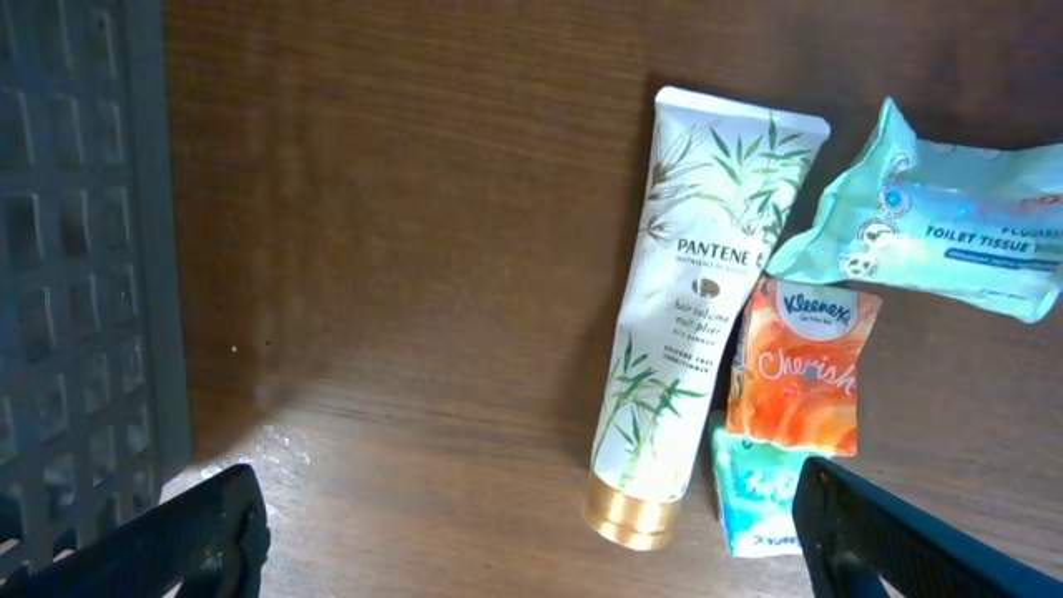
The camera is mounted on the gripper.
Hey, how wide's the orange tissue pack at <806, 326>? No need to be exact. Reply in plain English.
The orange tissue pack at <806, 326> measures 5 centimetres across.
What's the end-to-end length of the orange tissue pack at <806, 326>? No need to be exact. Reply in plain English.
The estimated length of the orange tissue pack at <806, 326> is 7 centimetres.
